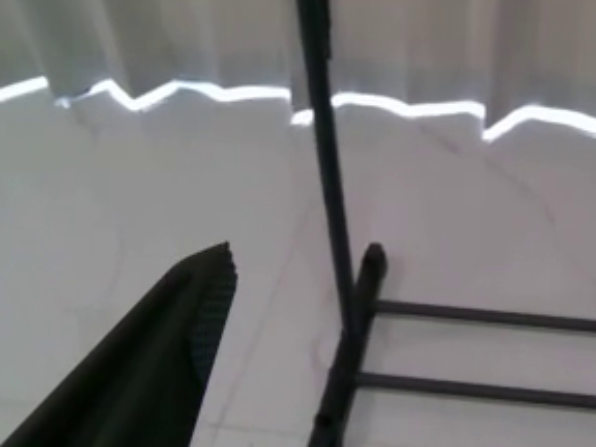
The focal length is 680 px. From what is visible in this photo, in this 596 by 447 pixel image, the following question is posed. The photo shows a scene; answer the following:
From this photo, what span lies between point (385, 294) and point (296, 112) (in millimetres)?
574

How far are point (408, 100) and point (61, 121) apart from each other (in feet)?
2.443

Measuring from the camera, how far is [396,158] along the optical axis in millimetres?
1369

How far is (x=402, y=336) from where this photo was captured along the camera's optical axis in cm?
100.5

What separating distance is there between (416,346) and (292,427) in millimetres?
219

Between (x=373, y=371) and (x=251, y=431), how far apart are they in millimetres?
190

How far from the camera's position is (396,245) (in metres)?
1.167

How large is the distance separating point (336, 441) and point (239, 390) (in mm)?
178

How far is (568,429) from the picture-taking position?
2.748 ft

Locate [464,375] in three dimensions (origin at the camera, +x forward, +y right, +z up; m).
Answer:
(0.934, 0.239, -0.219)

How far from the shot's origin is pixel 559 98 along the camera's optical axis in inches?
54.58

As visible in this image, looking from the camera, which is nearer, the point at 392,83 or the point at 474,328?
the point at 474,328

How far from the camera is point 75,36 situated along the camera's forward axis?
1590 mm

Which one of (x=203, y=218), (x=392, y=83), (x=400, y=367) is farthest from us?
(x=392, y=83)

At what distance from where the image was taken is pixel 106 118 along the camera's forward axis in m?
1.575

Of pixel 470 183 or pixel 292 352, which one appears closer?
pixel 292 352

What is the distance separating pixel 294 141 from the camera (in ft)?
4.746

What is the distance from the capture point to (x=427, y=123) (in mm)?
1459

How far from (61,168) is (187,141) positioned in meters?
0.242

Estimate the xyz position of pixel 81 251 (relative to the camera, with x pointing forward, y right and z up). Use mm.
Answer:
(1240, -356, -51)

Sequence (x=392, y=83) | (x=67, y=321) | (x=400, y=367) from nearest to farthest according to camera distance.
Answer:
(x=400, y=367)
(x=67, y=321)
(x=392, y=83)

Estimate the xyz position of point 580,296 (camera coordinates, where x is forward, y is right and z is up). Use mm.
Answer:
(1020, 454, -116)
